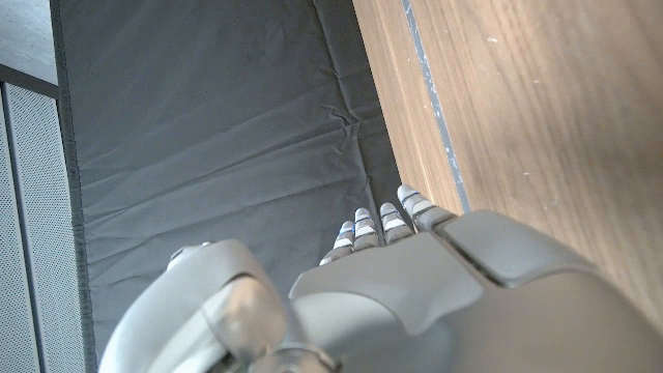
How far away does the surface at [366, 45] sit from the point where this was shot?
511 millimetres
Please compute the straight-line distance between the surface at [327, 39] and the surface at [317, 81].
97 millimetres
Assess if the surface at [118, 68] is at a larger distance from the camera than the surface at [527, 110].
yep
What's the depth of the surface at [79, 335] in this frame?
577 millimetres
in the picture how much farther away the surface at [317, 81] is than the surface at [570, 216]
418 millimetres
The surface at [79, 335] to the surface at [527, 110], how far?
937 millimetres
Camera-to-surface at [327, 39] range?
553 millimetres
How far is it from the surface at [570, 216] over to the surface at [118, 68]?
950 millimetres
